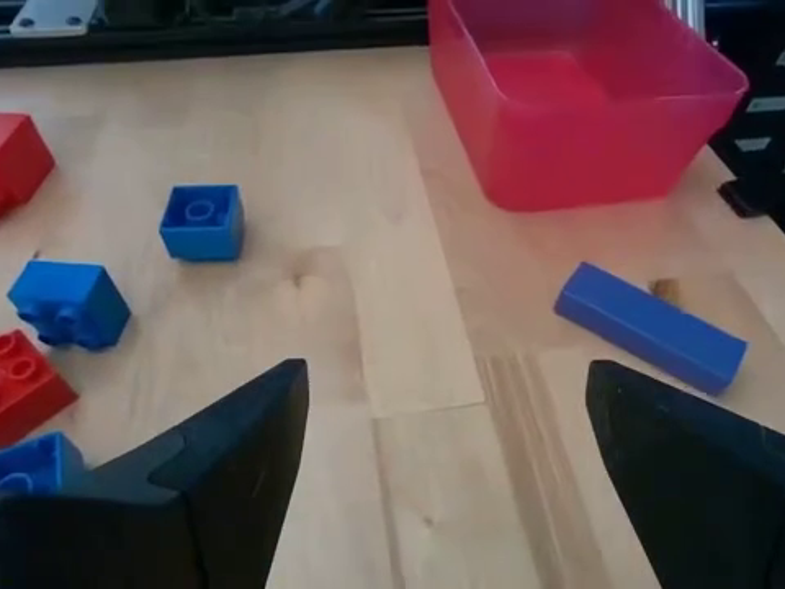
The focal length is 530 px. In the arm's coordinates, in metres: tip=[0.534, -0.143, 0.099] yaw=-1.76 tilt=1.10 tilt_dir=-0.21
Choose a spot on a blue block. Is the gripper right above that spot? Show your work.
Blue block: pixel (627, 316)
Going straight down, the gripper lands at: (415, 549)
Error right in the picture: about 0.090 m
Error up in the picture: about 0.089 m
Picture right, in the arm's axes = (cos(yaw), sin(yaw)) = (cos(-1.76), sin(-1.76)) = (-0.188, -0.982)
Picture up, in the arm's axes = (-sin(yaw), cos(yaw)) = (0.982, -0.188)
Move = error right * picture right + error up * picture up = 0.090 * (-0.188, -0.982) + 0.089 * (0.982, -0.188) = (0.070, -0.105) m
Target = tip + move = (0.534, -0.143) + (0.070, -0.105) = (0.604, -0.248) m
Length of the move = sqrt(0.070^2 + (-0.105)^2) = 0.126 m
Lined up (within 0.02 m)? 0.126 >= 0.02, so no
